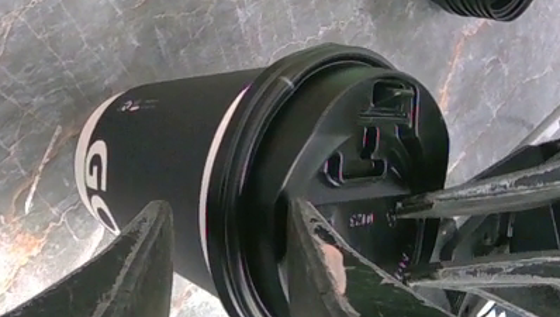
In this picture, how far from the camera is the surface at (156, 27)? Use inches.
10.0 in.

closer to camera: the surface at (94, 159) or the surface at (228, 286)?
The surface at (228, 286).

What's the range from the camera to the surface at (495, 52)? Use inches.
18.9 in.

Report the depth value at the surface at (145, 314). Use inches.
4.5 in.

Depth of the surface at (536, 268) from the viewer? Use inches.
6.8 in.

